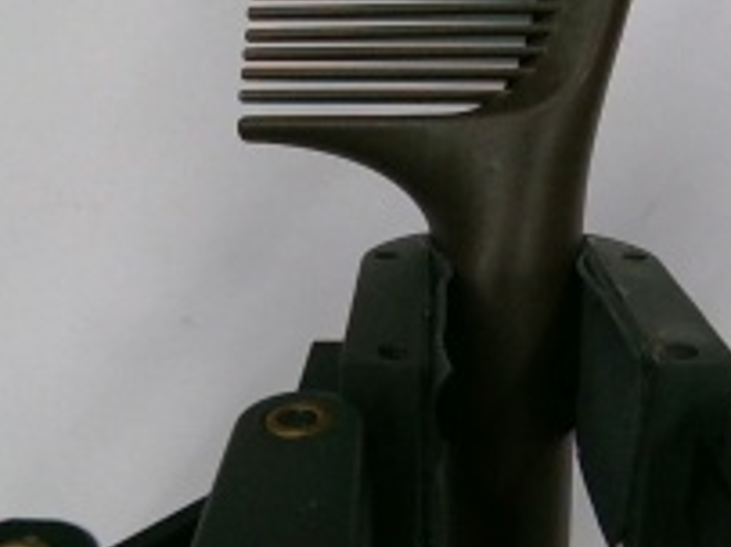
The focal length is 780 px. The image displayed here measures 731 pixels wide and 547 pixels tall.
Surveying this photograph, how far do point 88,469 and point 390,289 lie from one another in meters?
0.125

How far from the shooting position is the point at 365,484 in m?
0.068

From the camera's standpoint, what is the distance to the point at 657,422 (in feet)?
0.239

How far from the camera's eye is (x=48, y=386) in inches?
7.62

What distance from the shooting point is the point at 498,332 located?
0.092 m

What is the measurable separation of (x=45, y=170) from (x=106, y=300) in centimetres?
4.1

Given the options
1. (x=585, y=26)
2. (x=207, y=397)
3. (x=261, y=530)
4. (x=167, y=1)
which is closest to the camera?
(x=261, y=530)

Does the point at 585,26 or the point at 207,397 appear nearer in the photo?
the point at 585,26

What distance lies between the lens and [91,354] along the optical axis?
0.194 meters

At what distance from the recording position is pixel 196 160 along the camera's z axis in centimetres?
20.4

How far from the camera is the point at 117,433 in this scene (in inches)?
7.36

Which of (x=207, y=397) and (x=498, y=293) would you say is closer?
(x=498, y=293)

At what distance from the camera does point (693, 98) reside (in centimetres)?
18.4

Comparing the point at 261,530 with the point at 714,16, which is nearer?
the point at 261,530

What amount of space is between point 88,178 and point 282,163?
0.051 meters

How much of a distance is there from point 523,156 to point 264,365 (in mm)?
111

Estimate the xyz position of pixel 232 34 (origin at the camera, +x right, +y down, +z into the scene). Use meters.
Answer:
(-0.034, -0.063, 0.214)

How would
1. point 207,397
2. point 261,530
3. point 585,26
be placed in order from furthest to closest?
point 207,397 > point 585,26 > point 261,530

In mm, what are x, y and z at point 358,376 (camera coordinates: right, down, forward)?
(-1, 10, 76)

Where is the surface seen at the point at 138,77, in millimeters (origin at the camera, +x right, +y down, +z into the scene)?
(-59, -51, 215)

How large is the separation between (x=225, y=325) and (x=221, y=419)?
0.87 inches

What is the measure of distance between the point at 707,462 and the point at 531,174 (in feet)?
0.119

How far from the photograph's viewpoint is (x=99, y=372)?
0.631 ft
